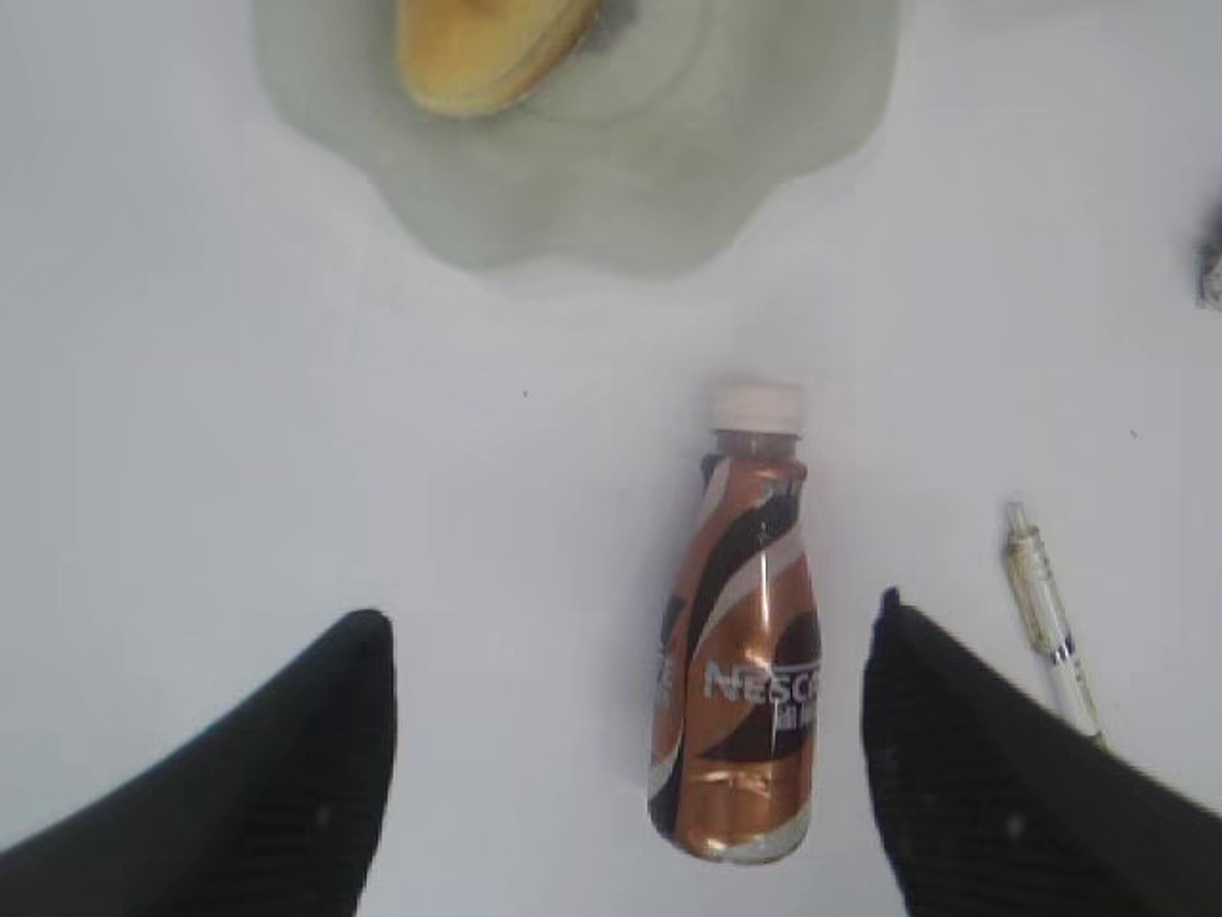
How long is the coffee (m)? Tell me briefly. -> Taking its longest dimension, the coffee measures about 0.159 meters.
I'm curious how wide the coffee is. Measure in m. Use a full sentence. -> To grasp the coffee, the gripper must open about 0.053 meters.
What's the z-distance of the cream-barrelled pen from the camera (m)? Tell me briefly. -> The depth of the cream-barrelled pen is 0.359 meters.
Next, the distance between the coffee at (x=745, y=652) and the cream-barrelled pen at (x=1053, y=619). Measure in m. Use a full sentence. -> The actual distance between the coffee and the cream-barrelled pen is close to 0.132 meters.
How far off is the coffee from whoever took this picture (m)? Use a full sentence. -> As far as I can tell, the coffee is 0.310 meters from the camera.
